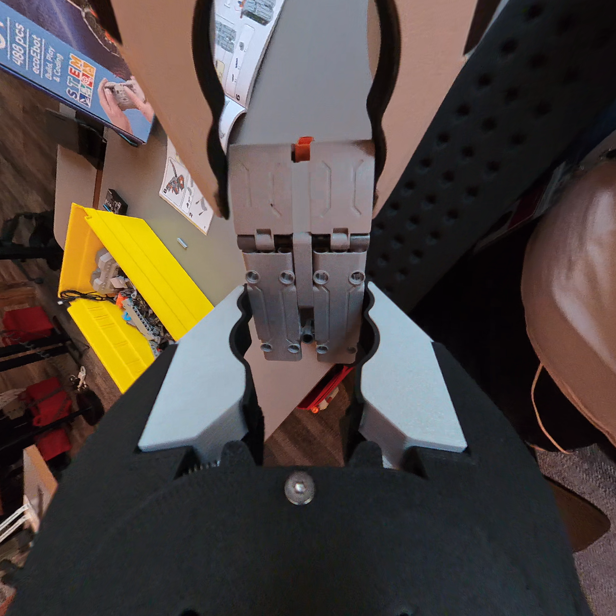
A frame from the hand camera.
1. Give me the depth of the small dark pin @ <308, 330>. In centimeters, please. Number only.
14.1
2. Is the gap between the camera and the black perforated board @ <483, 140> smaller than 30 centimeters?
Yes.
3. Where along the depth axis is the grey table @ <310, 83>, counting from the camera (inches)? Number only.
11.1
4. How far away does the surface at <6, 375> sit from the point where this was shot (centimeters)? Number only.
382.3
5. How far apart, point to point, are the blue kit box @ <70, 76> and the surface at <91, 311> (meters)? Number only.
0.367
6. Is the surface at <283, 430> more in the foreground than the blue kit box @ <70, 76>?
No.
